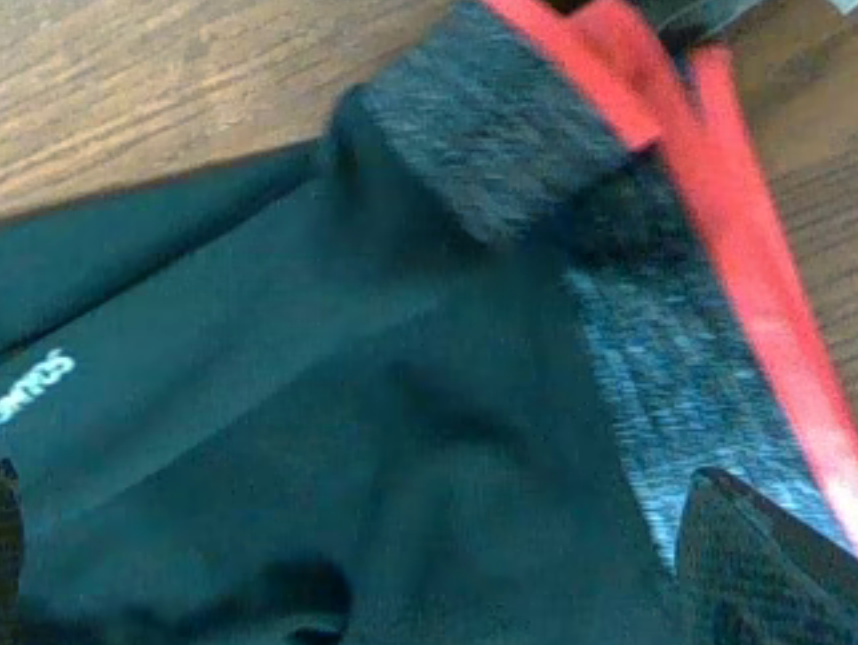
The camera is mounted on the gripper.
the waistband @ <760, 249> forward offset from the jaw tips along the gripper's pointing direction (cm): 10.9
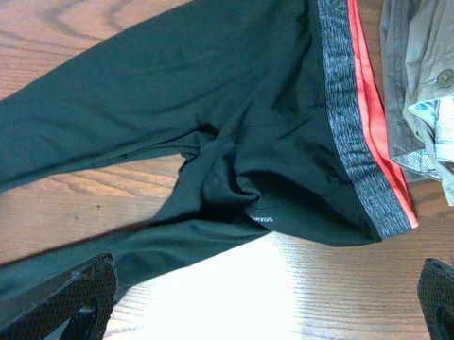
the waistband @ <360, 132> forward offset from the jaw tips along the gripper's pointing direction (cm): 28.3
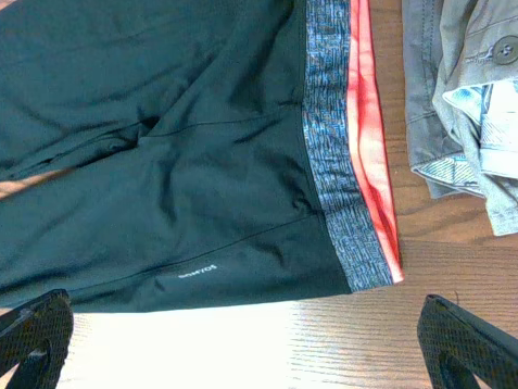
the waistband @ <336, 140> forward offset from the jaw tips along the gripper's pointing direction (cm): 23.5
